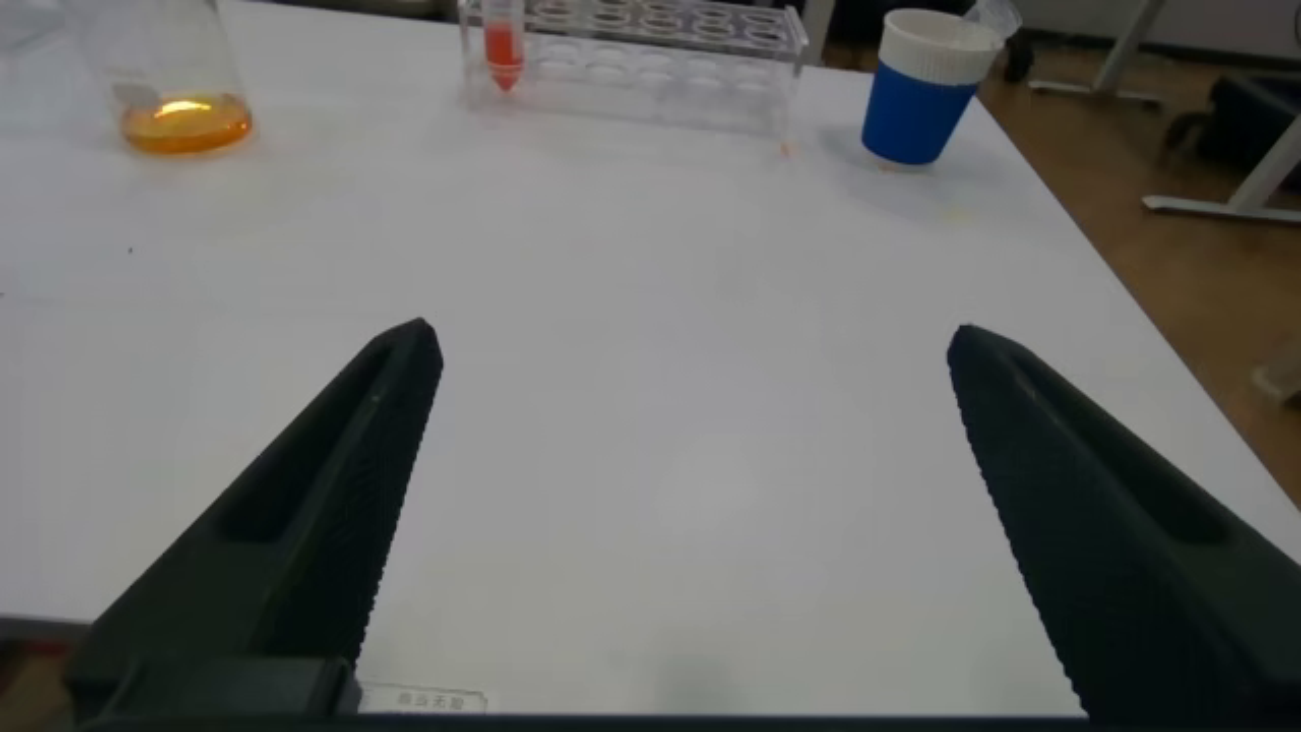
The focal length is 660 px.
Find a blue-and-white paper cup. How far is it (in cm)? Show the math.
Location: (942, 49)
Opposite edges: (875, 78), (971, 98)
Span in the image = √((971 − 875)² + (98 − 78)²) = 98 px
True span ≈ 6.4 cm
Distance = focal length × true span ÷ span in the image = 660 × 6.4 ÷ 98 = 43.1 cm
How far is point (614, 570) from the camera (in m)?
0.24
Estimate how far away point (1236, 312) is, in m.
1.68
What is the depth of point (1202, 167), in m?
2.29
